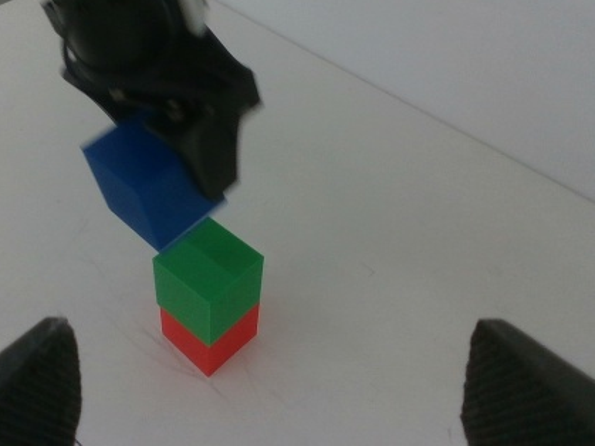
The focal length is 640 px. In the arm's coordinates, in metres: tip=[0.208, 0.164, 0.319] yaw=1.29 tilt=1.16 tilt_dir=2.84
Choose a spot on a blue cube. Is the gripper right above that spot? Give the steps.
Blue cube: at (152, 196)
Spot straight below the gripper: below the picture
Error right in the picture ≈ -0.046 m
Error up in the picture ≈ 0.170 m
Picture right, in the arm's axes = (cos(yaw), sin(yaw)) = (cos(1.29), sin(1.29)) = (0.277, 0.961)
Picture up, in the arm's axes = (-sin(yaw), cos(yaw)) = (-0.961, 0.277)
Move = error right × picture right + error up × picture up = -0.046 × (0.277, 0.961) + 0.170 × (-0.961, 0.277) = (-0.176, 0.003) m
Goal = tip + move = (0.208, 0.164) + (-0.176, 0.003) = (0.032, 0.167) m
Length of the move = √((-0.176)² + 0.003²) = 0.176 m
Lined up (within 0.02 m)? 0.176 ≥ 0.02, so no
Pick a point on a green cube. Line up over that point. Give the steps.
Green cube: at (209, 266)
Spot straight below the gripper: below the picture
Error right in the picture ≈ -0.015 m
Error up in the picture ≈ 0.194 m
Picture right, in the arm's axes = (cos(yaw), sin(yaw)) = (cos(1.29), sin(1.29)) = (0.277, 0.961)
Picture up, in the arm's axes = (-sin(yaw), cos(yaw)) = (-0.961, 0.277)
Move = error right × picture right + error up × picture up = -0.015 × (0.277, 0.961) + 0.194 × (-0.961, 0.277) = (-0.191, 0.039) m
Goal = tip + move = (0.208, 0.164) + (-0.191, 0.039) = (0.017, 0.203) m
Length of the move = √((-0.191)² + 0.039²) = 0.195 m
Already lined up (within 0.02 m)? 0.195 ≥ 0.02, so no
